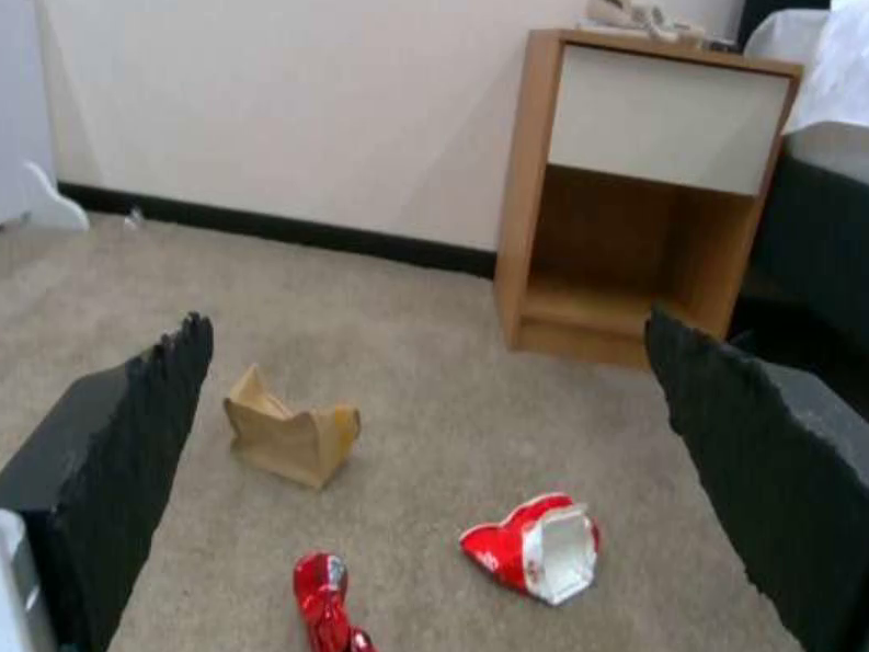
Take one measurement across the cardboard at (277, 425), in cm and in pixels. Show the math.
Physical span ≈ 17.0 cm
Edge pixels: (223, 403), (350, 455)
Apparent span = √((350 − 223)² + (455 − 403)²) = 137 px
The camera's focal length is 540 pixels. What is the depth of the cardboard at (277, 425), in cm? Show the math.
Depth = focal length × physical span / apparent span = 540 × 17.0 / 137 = 67.0 cm
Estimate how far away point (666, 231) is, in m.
1.245
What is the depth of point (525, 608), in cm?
59.3
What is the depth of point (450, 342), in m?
1.066
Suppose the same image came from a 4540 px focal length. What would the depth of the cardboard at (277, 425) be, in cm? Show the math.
Depth = focal length × physical span / apparent span = 4540 × 17.0 / 137 = 563.4 cm
